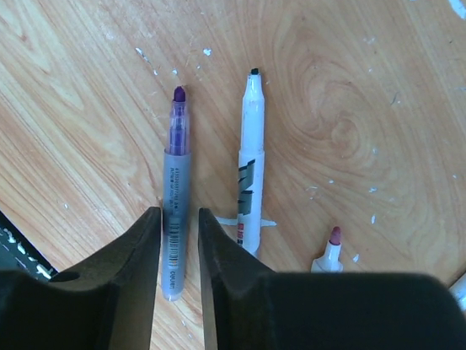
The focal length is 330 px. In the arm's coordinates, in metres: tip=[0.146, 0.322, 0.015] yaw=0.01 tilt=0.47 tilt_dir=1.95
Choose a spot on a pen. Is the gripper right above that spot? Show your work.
Pen: pixel (176, 168)
Where the gripper would land: (179, 217)
Gap right in the image ≈ -0.001 m
Gap up in the image ≈ 0.025 m
Image right, in the arm's axes = (cos(yaw), sin(yaw)) = (cos(0.01), sin(0.01)) = (1.000, 0.010)
Image up, in the arm's axes = (-sin(yaw), cos(yaw)) = (-0.010, 1.000)
Move = gap right × image right + gap up × image up = -0.001 × (1.000, 0.010) + 0.025 × (-0.010, 1.000) = (-0.001, 0.025) m
Goal = tip + move = (0.146, 0.322) + (-0.001, 0.025) = (0.145, 0.347) m
Length of the move = √((-0.001)² + 0.025²) = 0.025 m
Lined up (within 0.02 m)? 0.025 ≥ 0.02, so no
